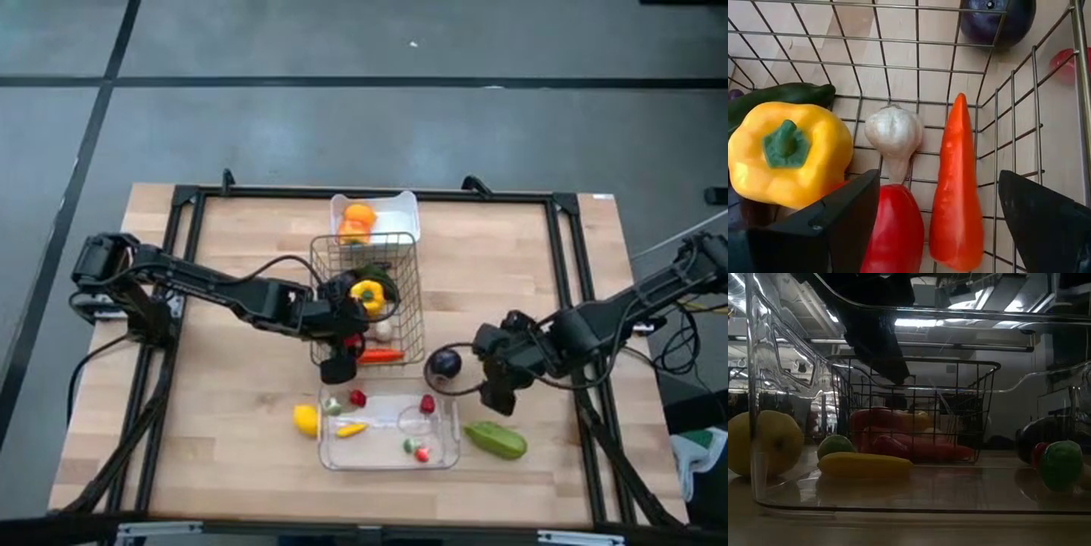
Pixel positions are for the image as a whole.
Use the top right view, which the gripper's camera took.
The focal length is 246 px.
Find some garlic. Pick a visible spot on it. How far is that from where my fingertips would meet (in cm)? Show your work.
Where the fingertips would meet: at (941, 182), depth ≈ 11.0 cm
Garlic: at (894, 130), depth ≈ 18.9 cm
Ahead = object depth − fingertip depth = 18.9 − 11.0 = 7.9 cm
Right of the fingertips ≈ -2.9 cm
Down from the fingertips ≈ -2.6 cm
Straight-line distance = √(ahead² + right² + down²) = √(7.9² + (-2.9)² + (-2.6)²) = 8.8 cm
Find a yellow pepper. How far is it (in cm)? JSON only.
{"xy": [788, 152], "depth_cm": 15.4}
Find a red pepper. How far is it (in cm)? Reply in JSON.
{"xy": [897, 227], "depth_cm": 14.7}
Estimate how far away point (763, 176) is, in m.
0.153
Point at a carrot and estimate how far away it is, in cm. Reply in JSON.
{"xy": [956, 189], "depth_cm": 17.8}
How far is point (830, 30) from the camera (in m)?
0.281
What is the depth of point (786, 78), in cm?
26.1
